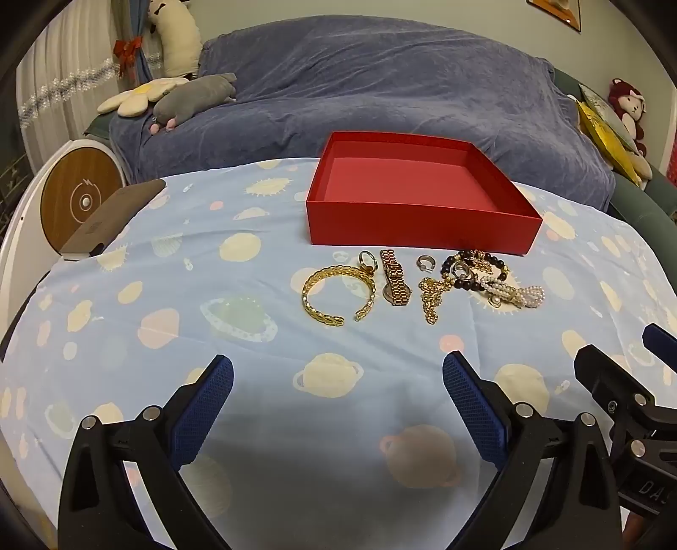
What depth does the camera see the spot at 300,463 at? approx. 0.126 m
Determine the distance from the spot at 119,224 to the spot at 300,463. approx. 0.421 m
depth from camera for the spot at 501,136 approx. 0.667 m
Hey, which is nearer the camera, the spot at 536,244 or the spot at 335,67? the spot at 536,244
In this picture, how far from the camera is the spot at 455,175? approx. 0.367 m
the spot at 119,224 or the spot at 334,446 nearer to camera the spot at 334,446
